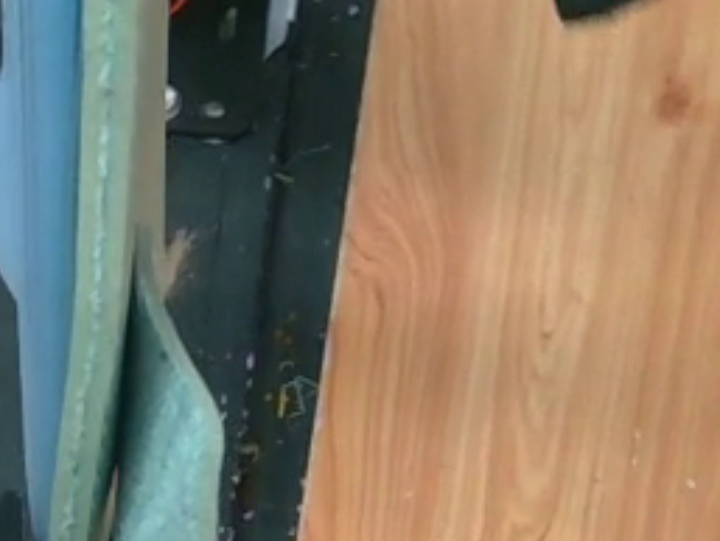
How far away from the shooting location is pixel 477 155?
478 mm

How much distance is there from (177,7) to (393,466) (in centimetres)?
19.3

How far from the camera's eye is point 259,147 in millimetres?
474

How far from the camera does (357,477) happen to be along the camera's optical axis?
457 mm

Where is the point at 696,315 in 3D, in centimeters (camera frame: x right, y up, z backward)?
(12.1, -1.8, -47.4)

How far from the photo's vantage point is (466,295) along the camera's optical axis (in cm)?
46.9

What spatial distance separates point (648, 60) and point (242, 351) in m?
0.188

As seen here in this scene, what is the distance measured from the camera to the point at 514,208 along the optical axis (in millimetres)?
475

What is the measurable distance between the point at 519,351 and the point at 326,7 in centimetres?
15.8

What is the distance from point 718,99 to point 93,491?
0.429 m

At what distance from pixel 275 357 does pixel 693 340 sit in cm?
15.4

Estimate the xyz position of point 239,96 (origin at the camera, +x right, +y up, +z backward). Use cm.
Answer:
(-4.8, 6.7, -47.0)

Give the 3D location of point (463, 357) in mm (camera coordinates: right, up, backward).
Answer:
(37, -33, -466)

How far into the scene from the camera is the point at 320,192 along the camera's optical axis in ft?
1.593

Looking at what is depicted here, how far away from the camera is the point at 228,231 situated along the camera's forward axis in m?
0.469

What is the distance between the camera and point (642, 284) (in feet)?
1.557

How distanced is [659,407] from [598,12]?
354 millimetres

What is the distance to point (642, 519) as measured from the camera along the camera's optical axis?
462 mm
